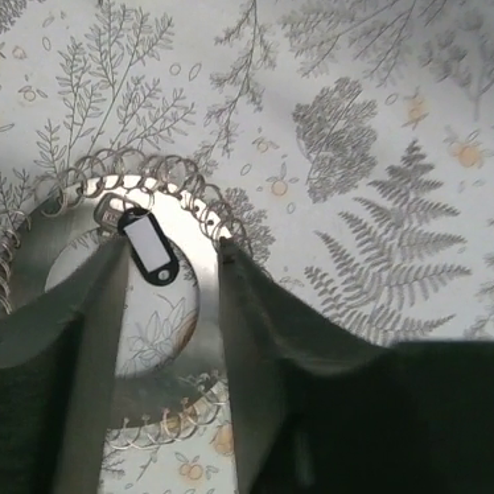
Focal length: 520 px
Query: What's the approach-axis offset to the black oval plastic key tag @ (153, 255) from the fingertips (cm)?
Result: 7.4 cm
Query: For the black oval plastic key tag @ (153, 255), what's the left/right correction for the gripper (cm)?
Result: 1.0 cm left
